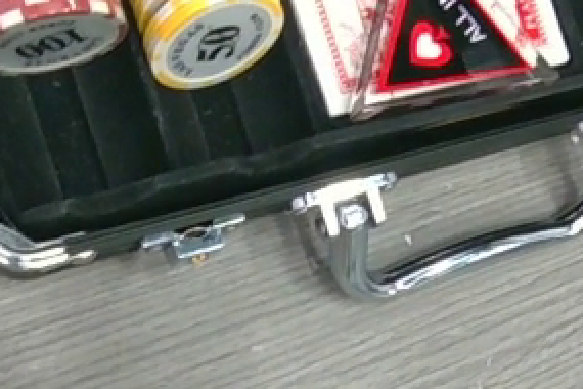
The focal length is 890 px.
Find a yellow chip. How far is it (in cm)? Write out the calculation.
Location: (211, 29)
Opposite edges: (145, 53), (281, 8)
Apparent size = √((281 - 145)² + (53 - 8)²) = 143 px
Actual size ≈ 3.9 cm
Depth = focal length × actual size / apparent size = 890 × 3.9 / 143 = 24.3 cm
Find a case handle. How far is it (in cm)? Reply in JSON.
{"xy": [344, 203], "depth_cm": 25.0}
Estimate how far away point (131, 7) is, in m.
0.24
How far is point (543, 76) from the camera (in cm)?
27.7
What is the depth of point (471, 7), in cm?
27.2
